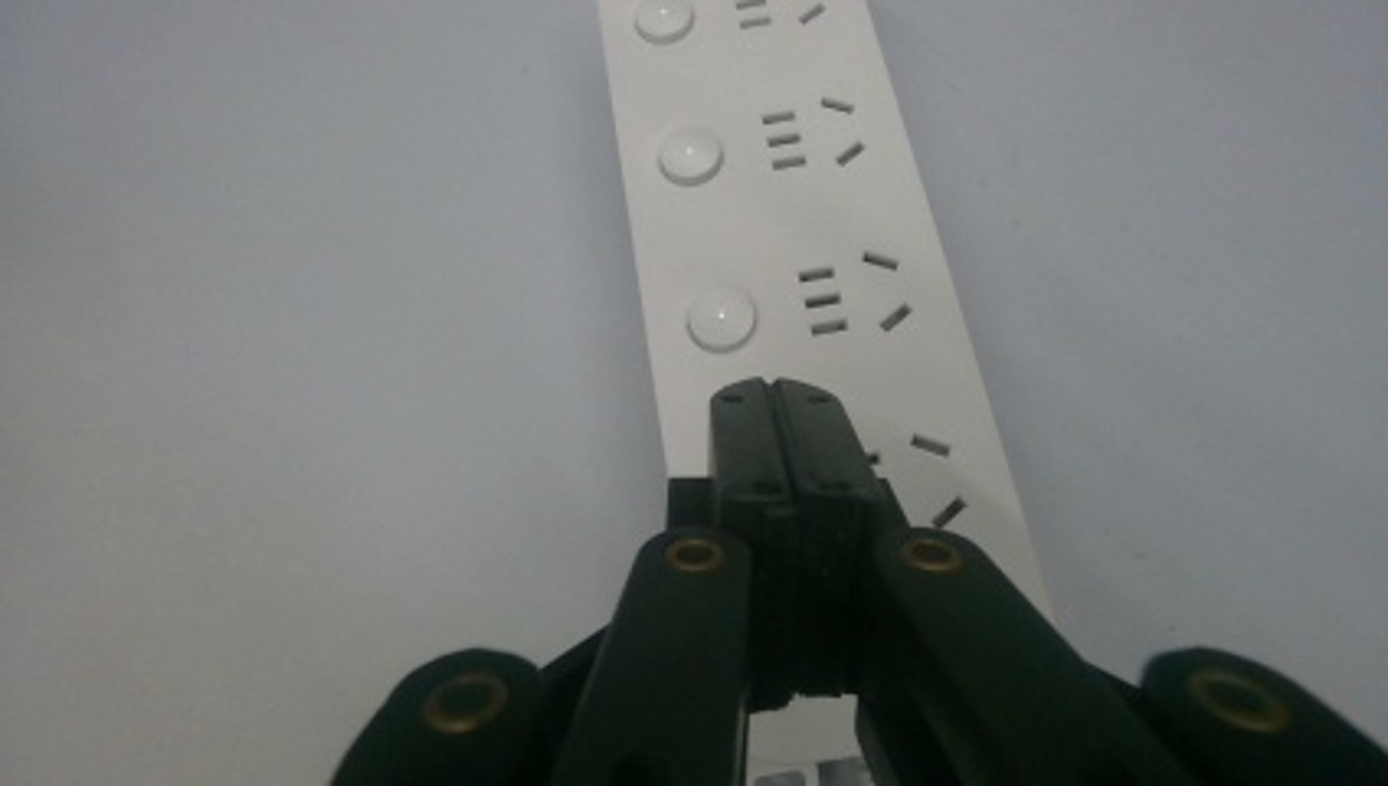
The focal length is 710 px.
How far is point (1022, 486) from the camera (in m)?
0.169
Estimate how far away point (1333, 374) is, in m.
0.173
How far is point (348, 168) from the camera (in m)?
0.208
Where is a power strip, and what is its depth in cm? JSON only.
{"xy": [797, 286], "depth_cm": 15.2}
